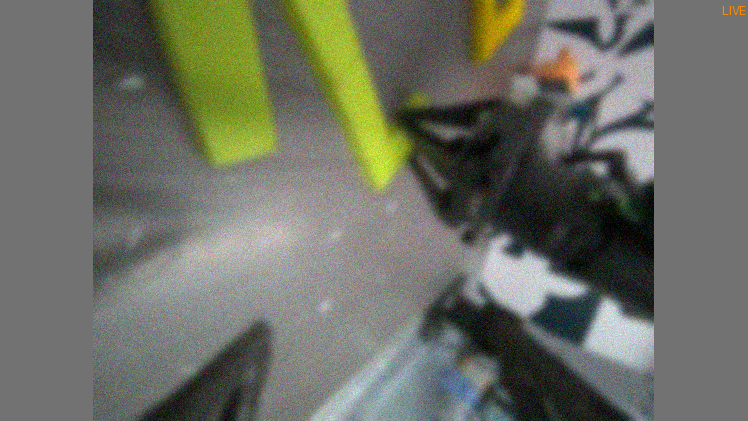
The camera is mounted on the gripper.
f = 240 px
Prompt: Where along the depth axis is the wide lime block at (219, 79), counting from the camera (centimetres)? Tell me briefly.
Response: About 9.4 cm from the camera.

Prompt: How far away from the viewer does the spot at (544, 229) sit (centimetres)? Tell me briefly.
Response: Roughly 13.2 cm.

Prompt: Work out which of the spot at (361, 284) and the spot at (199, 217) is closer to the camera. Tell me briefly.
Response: The nearer one is the spot at (199, 217).

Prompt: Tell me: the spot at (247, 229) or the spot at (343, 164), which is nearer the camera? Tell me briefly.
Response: The spot at (247, 229), it seems.

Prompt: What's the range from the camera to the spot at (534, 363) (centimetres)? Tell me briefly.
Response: Depth: 7.5 cm.

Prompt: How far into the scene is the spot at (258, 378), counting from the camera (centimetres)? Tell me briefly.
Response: It's 9.2 cm away.

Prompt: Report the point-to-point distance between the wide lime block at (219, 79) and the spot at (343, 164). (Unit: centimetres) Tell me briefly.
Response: Roughly 9.0 cm.

